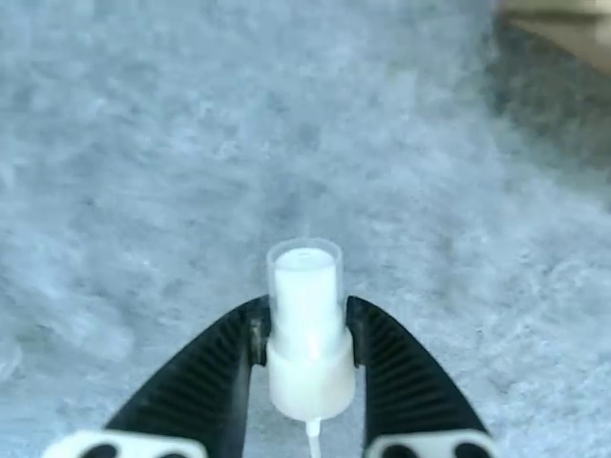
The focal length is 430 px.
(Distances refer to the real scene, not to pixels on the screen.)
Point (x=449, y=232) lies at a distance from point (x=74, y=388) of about 0.149 meters.
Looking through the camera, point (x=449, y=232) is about 0.129 meters away.
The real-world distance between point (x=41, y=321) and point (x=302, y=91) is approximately 0.119 meters.
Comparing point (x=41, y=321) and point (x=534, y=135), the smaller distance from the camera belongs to point (x=534, y=135).
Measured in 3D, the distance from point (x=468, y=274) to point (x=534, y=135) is 0.046 meters.
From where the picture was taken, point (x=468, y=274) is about 0.136 meters away.
